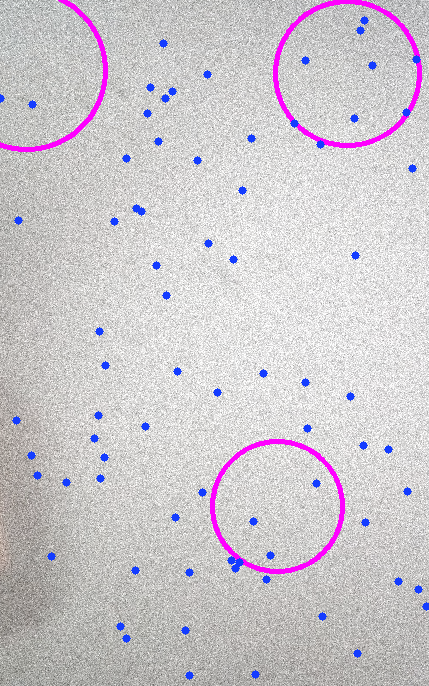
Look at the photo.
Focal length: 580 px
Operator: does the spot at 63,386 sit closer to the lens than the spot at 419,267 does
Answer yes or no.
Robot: Yes.
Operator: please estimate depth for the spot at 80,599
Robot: 10.4 centimeters.
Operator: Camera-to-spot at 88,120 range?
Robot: 11.8 centimeters.
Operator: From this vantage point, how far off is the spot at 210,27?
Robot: 12.9 centimeters.
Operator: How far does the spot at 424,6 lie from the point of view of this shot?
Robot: 14.9 centimeters.
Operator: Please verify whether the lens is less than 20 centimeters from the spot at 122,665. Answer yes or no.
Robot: Yes.
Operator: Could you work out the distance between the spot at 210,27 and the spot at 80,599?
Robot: 12.1 centimeters.
